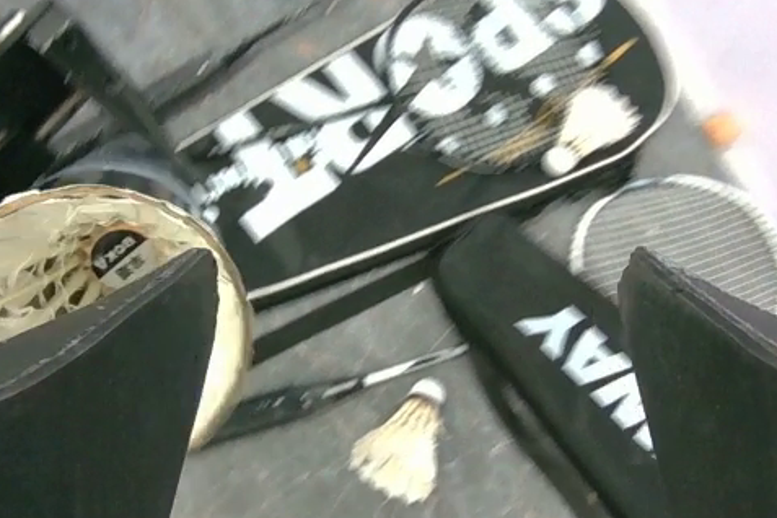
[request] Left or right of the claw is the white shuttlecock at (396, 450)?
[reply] I'm going with left.
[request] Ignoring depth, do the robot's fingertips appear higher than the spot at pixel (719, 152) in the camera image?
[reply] No.
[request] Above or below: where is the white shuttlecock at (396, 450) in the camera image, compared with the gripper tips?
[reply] In the camera image, the white shuttlecock at (396, 450) is below the gripper tips.
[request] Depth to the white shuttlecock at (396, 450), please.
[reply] Depth: 0.497 metres.
